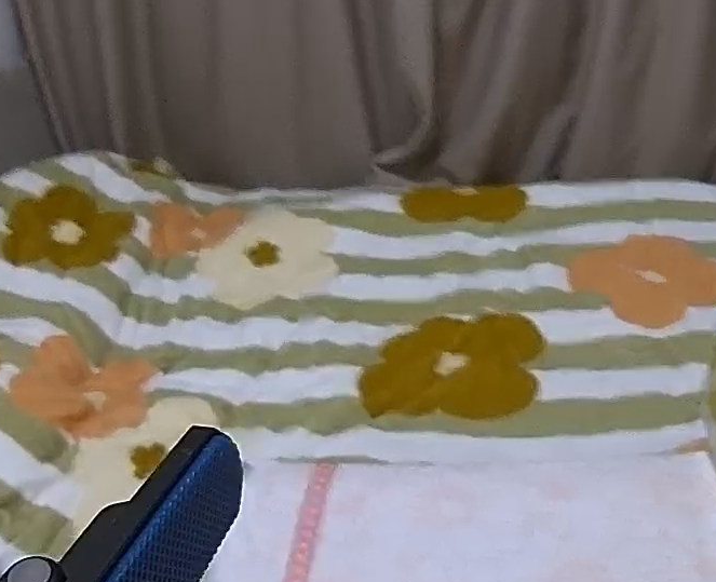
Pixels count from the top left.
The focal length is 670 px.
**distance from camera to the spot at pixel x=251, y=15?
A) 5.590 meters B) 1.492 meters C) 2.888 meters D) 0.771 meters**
B)

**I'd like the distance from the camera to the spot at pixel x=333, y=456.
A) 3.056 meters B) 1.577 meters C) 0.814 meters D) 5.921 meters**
C)

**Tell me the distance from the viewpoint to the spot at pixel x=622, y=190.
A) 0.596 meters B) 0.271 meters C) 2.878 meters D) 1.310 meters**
D)

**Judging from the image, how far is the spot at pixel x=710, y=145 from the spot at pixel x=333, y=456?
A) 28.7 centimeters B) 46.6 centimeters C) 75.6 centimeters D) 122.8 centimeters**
D)

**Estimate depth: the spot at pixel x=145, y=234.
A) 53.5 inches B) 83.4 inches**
A)

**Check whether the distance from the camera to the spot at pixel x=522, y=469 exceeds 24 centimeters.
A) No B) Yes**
B)

